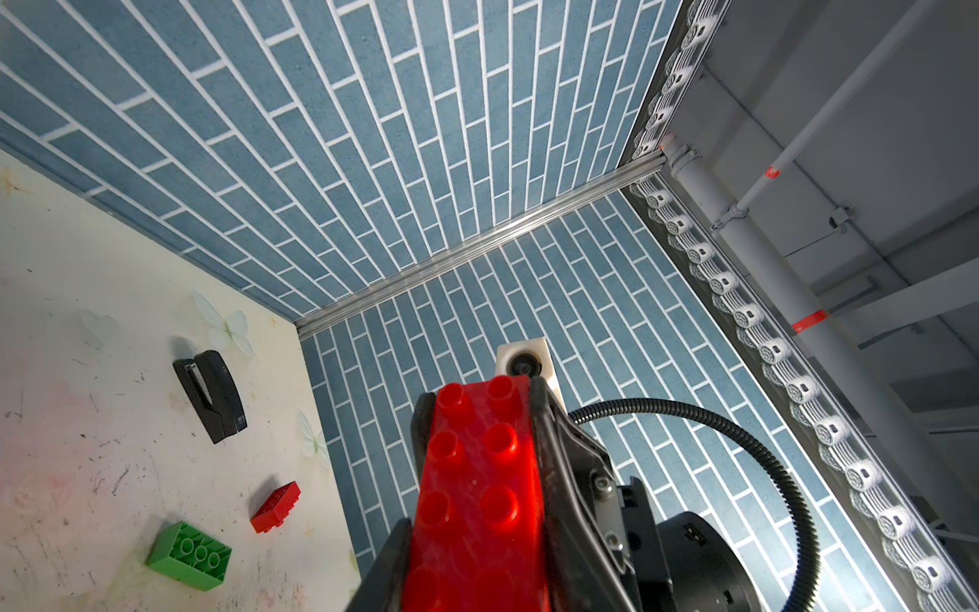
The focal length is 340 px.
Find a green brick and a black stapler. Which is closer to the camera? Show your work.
Green brick: pixel (188, 555), depth ≈ 32.1 cm
Black stapler: pixel (202, 373), depth ≈ 40.3 cm
Comparison: 32.1 < 40.3
Closer: green brick
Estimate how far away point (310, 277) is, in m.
0.694
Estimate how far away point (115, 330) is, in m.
0.362
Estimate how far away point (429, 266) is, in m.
0.817
